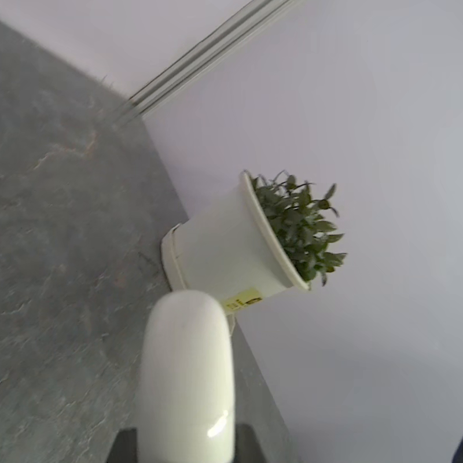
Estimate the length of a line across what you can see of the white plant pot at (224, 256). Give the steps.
Physical span ≈ 14.1 cm
Opposite edges: (170, 286), (273, 231)
Apparent span = √((273 − 170)² + (286 − 231)²) = 117 px
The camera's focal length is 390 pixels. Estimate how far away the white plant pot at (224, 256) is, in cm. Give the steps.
Distance from the camera = focal length × physical span / apparent span = 390 × 14.1 / 117 = 47.0 cm
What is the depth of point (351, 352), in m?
0.67
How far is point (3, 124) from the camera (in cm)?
35.3
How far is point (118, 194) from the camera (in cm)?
49.1
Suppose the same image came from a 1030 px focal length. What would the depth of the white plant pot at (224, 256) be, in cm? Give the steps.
Distance from the camera = focal length × physical span / apparent span = 1030 × 14.1 / 117 = 124.1 cm
